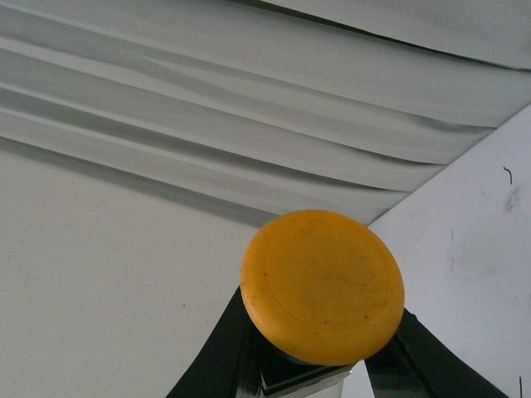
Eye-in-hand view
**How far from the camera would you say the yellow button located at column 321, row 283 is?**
Approximately 6.9 centimetres

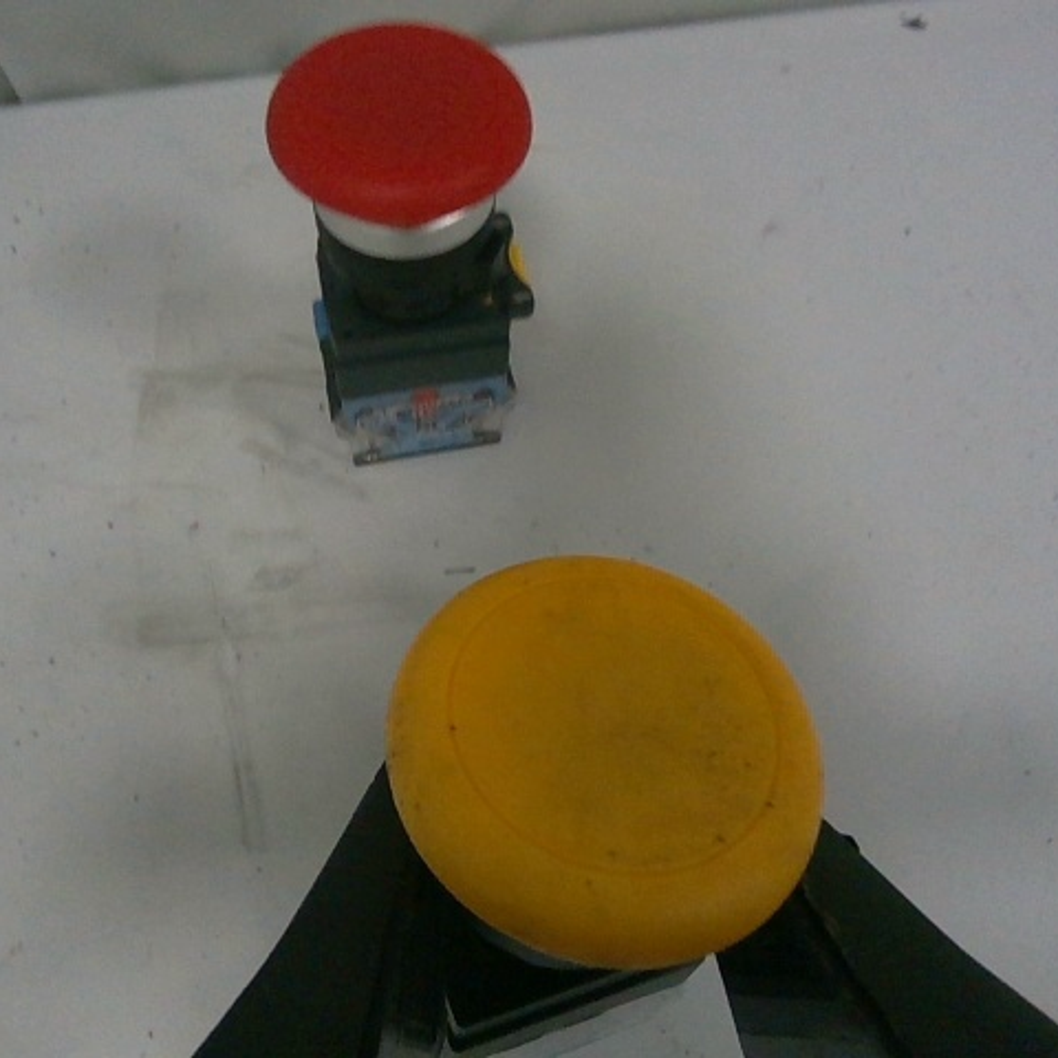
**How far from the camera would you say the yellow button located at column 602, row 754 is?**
Approximately 7.0 centimetres

